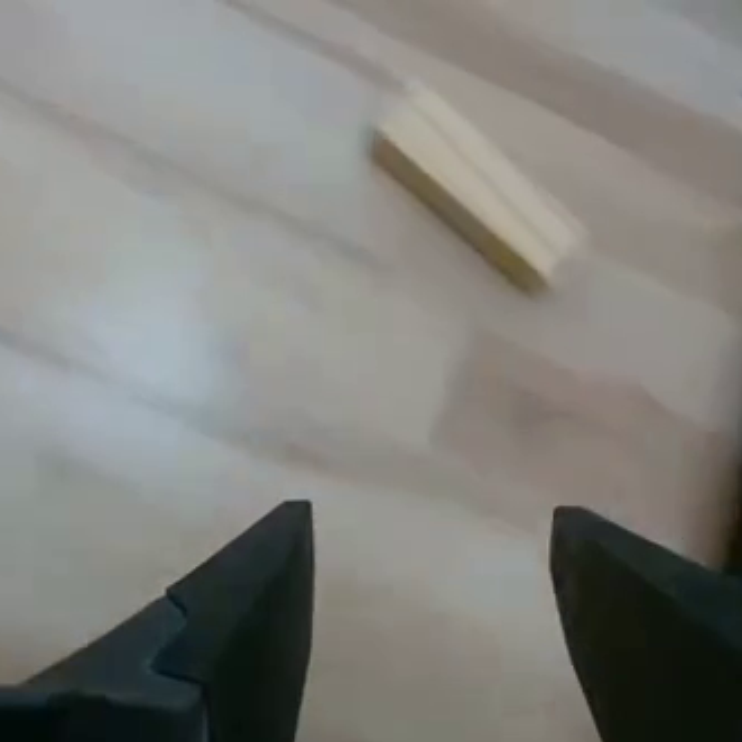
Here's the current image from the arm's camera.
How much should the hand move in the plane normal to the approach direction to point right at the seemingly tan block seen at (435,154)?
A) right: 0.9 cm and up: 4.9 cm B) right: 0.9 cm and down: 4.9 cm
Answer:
A) right: 0.9 cm and up: 4.9 cm
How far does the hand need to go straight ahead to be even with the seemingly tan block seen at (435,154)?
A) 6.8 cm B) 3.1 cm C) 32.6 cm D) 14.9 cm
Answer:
D) 14.9 cm
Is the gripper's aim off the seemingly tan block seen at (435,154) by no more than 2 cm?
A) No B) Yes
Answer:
A) No
